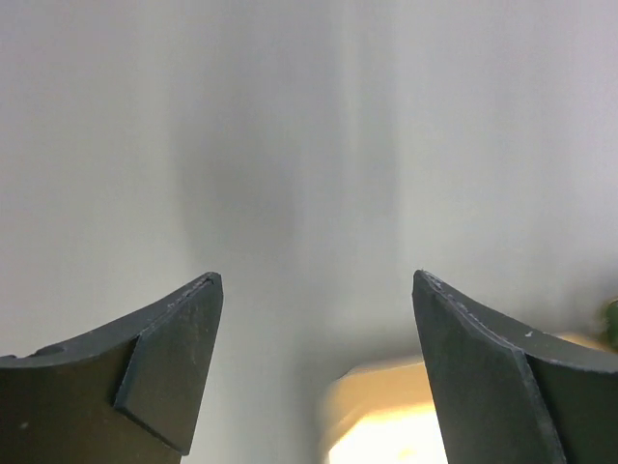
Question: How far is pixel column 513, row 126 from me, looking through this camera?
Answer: Roughly 24.5 cm.

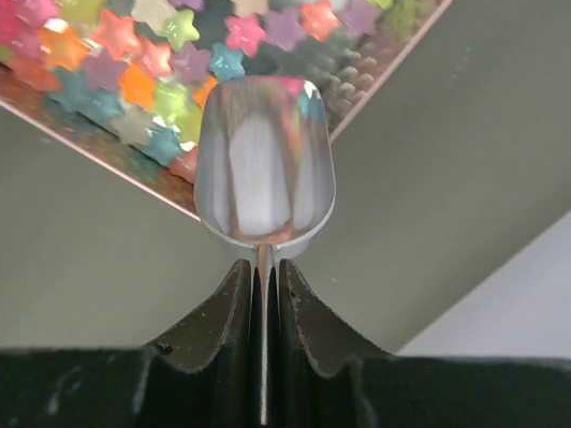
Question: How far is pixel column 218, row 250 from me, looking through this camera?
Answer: Roughly 28.6 cm.

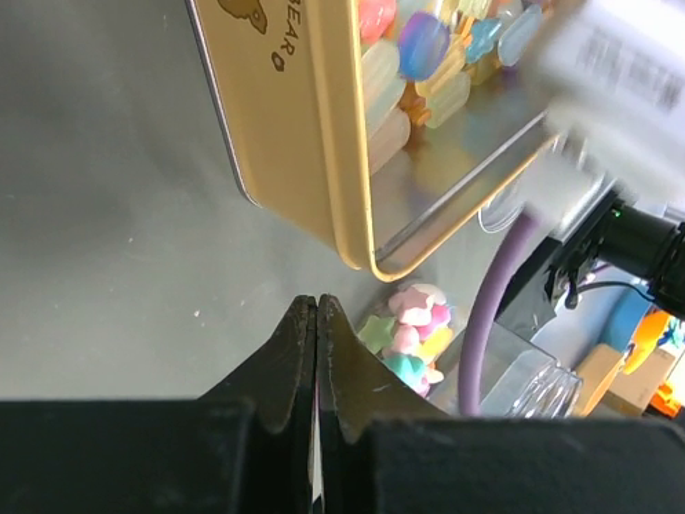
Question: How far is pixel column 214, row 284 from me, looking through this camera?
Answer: Roughly 19.1 cm.

